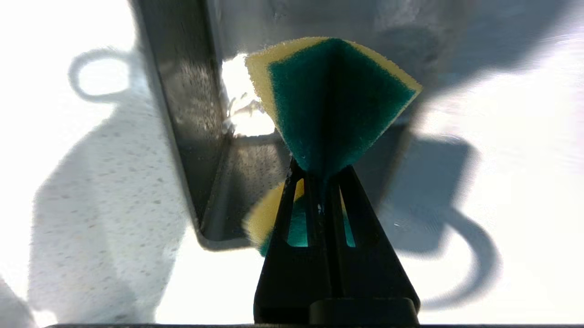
[INFO] the spot at pixel (105, 177) range from camera: 23 cm
[INFO] the spot at pixel (93, 177) range from camera: 23 cm
[INFO] the spot at pixel (9, 235) range from camera: 24 cm
[INFO] the spot at pixel (114, 289) range from camera: 27 cm
